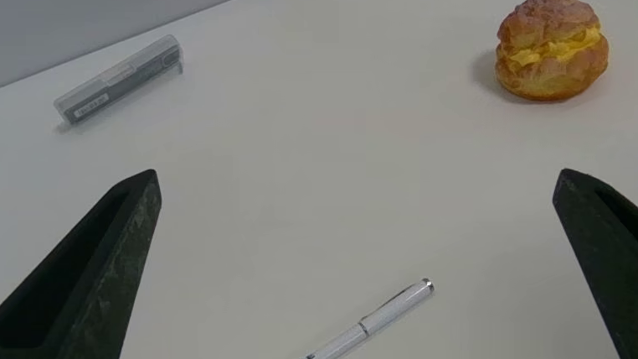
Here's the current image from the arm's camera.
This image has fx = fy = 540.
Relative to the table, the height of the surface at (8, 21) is 6.3 cm.
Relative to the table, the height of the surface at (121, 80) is 2.2 cm.
